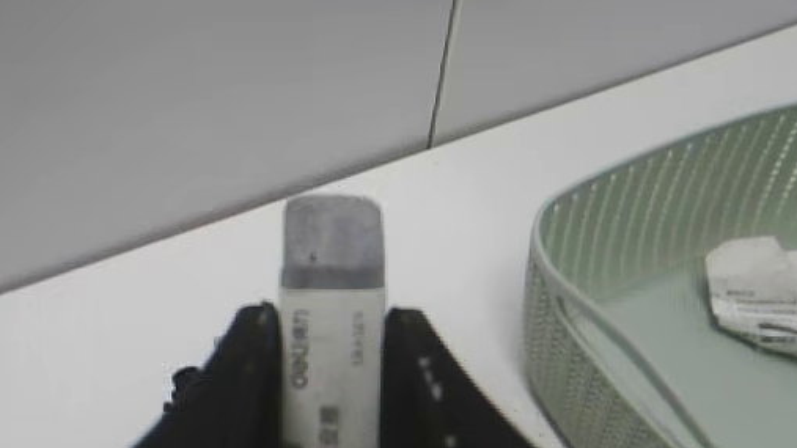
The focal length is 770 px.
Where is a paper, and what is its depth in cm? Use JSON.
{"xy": [761, 294], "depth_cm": 33.8}
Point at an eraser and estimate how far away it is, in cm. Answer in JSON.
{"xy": [330, 279], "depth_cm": 10.5}
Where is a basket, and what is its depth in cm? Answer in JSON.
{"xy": [596, 359], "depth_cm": 26.4}
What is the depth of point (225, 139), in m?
0.391
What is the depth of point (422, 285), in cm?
37.4
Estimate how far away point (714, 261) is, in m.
0.357
